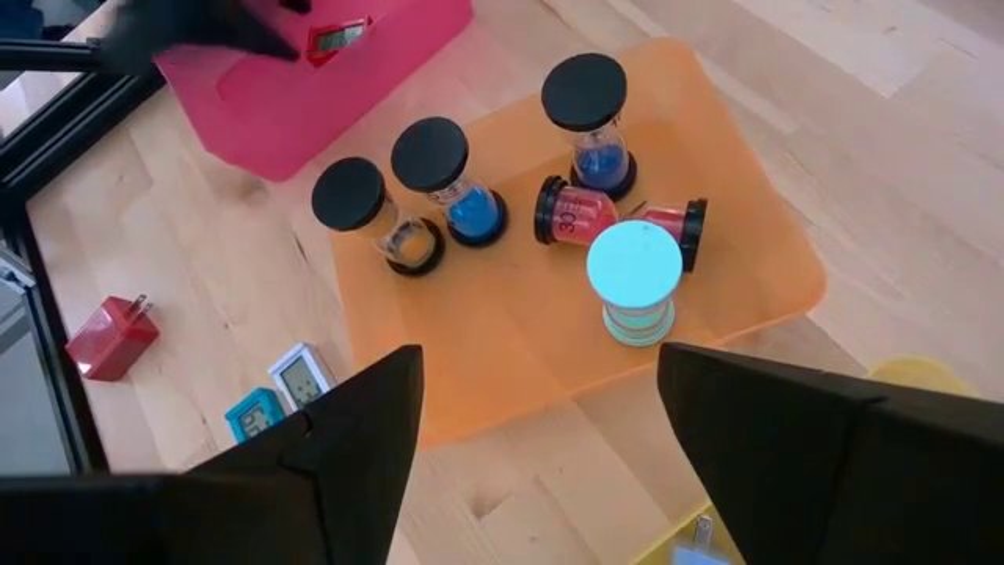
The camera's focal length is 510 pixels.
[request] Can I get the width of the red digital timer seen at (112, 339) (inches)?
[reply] The breadth of the red digital timer seen at (112, 339) is about 2.0 in.
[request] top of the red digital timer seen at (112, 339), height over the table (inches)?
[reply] Measured up from the table, the highest point of the red digital timer seen at (112, 339) is at 1.0 in.
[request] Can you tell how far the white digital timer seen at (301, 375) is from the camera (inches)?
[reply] The distance from the camera to the white digital timer seen at (301, 375) is 14.6 in.
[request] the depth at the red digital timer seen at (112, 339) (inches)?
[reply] The picture puts the red digital timer seen at (112, 339) at a depth of 16.3 in.
